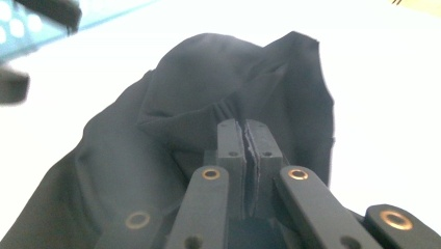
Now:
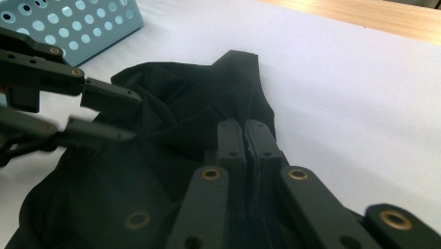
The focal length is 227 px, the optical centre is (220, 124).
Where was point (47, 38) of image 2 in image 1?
out of view
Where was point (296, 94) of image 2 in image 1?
[333, 87]
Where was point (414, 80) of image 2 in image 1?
out of view
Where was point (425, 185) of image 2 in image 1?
out of view
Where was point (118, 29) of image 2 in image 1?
out of view
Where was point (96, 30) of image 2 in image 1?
out of view
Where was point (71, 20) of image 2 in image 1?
out of view
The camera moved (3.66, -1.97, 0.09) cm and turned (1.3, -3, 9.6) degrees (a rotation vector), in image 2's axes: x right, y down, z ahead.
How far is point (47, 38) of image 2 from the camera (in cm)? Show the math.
In image 1: out of view, so can't triangulate
Estimated depth ≈ 22.4 cm
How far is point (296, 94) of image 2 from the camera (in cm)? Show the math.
In image 1: (333, 87)
Lens distortion: small
Without the rotation = (333, 87) rotated by (-1.3, 3, -9.6) degrees = (340, 72)
Parallax in x = 340 − 296 = 44 px
Pixels from centre = 340 − 220 = 120 px
Depth = (focal length × move right − pixels from centre × move ahead) ÷ parallax = (227 × 3.66 − 120 × 0.09) ÷ 44 = (830.82 − 10.8) ÷ 44 = 820.02 ÷ 44 = 18.6 cm
